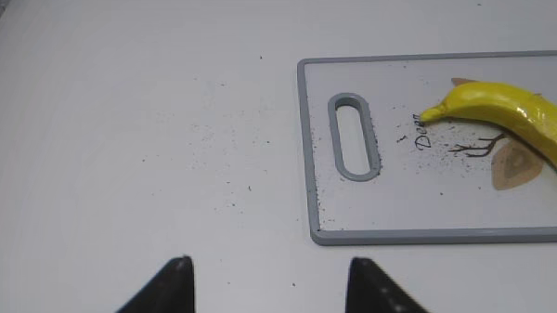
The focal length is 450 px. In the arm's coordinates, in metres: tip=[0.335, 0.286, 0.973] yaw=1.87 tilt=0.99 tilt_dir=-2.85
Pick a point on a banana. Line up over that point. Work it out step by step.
Banana: at (518, 110)
Where the gripper would land: below the image
Error right in the image ≈ 0.226 m
Error up in the image ≈ 0.243 m
Image right, in the arm's axes = (cos(yaw), sin(yaw)) = (cos(1.87), sin(1.87)) = (-0.295, 0.956)
Image up, in the arm's axes = (-sin(yaw), cos(yaw)) = (-0.956, -0.295)
Move = error right × image right + error up × image up = 0.226 × (-0.295, 0.956) + 0.243 × (-0.956, -0.295) = (-0.299, 0.144) m
Target = tip + move = (0.335, 0.286) + (-0.299, 0.144) = (0.036, 0.430) m
Length of the move = √((-0.299)² + 0.144²) = 0.332 m
Lined up already (within 0.02 m)? 0.332 ≥ 0.02, so no
